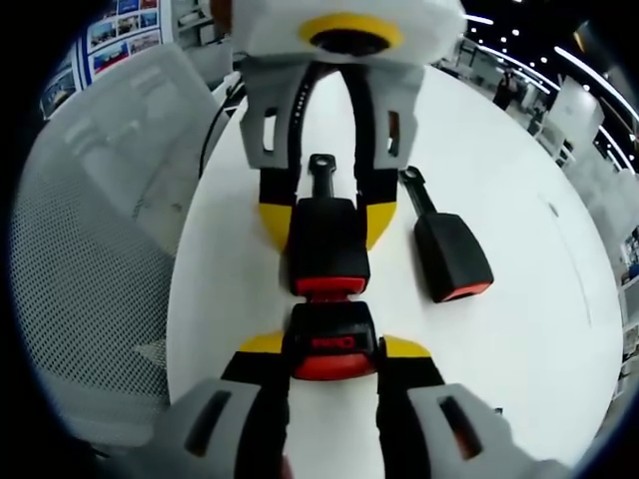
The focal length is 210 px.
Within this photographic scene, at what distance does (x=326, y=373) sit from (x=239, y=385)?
54 millimetres

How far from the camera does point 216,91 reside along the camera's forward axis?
0.47m

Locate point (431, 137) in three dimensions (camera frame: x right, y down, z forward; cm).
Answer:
(17.1, -17.4, 28.0)

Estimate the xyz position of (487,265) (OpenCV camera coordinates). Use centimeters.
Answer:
(12.5, 1.7, 12.8)

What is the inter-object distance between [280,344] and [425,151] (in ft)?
0.95

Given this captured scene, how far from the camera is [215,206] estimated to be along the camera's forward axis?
18.1cm

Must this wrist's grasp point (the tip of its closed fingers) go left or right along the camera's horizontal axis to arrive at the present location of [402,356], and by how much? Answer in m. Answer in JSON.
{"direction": "right", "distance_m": 0.030}

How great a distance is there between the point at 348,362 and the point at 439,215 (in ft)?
0.45

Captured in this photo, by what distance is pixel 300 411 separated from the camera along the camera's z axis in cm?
10.2

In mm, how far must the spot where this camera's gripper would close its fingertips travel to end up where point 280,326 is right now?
36

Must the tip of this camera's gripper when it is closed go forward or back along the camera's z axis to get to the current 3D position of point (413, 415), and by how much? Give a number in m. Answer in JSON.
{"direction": "back", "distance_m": 0.081}

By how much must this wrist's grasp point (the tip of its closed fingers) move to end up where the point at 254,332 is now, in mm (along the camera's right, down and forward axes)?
(-53, -2, 2)

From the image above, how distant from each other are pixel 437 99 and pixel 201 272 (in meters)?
0.66

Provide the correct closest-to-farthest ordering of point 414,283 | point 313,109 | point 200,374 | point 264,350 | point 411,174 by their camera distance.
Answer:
point 264,350, point 200,374, point 414,283, point 411,174, point 313,109

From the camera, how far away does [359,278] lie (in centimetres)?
12.3

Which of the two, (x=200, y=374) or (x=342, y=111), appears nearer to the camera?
(x=200, y=374)

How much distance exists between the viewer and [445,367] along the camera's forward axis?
117 mm

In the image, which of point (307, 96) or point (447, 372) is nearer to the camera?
point (307, 96)

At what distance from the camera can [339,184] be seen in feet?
0.66

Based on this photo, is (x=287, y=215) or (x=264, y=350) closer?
(x=264, y=350)

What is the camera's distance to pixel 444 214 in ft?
0.53

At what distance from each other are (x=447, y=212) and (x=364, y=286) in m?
0.14

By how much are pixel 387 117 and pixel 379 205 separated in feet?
0.18

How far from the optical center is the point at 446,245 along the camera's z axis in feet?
0.45

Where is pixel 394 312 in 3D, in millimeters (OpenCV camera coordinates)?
(49, 49, 140)

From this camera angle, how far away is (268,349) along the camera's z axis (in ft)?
0.28

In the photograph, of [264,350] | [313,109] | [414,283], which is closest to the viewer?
[264,350]
